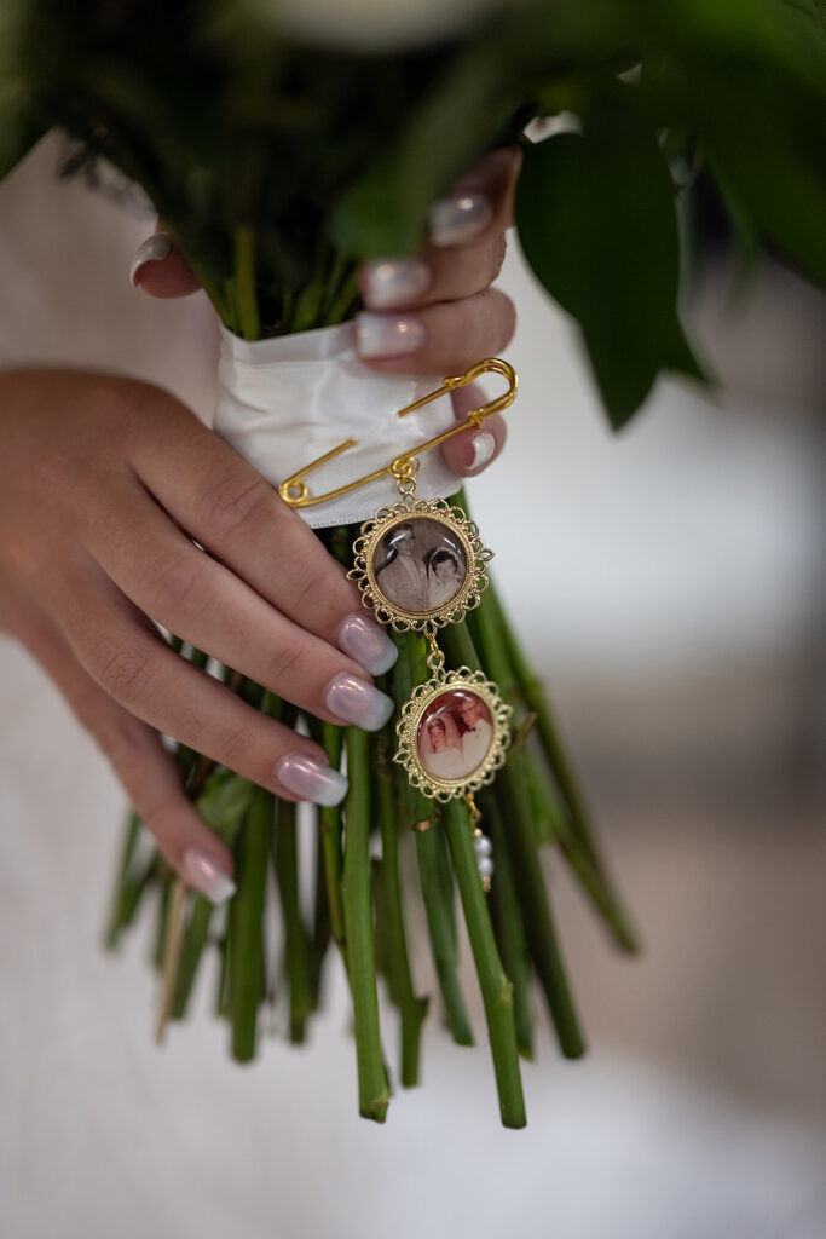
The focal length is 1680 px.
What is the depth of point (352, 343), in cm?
38.2
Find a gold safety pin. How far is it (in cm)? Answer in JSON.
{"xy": [408, 459], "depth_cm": 39.1}
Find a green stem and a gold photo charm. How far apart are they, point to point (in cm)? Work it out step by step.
Green stem: at (431, 857), depth: about 41.1 cm
Gold photo charm: at (427, 599), depth: about 39.0 cm
Gap in the image plane: about 6.3 cm
Depth gap = 41.1 - 39.0 = 2.1 cm
Straight-line distance = sqrt(gap in the image plane^2 + depth gap^2) = sqrt(6.3^2 + 2.1^2) = 6.6 cm
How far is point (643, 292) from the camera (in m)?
0.344
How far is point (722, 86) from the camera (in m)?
0.312
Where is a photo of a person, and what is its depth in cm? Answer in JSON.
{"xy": [420, 565], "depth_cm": 38.6}
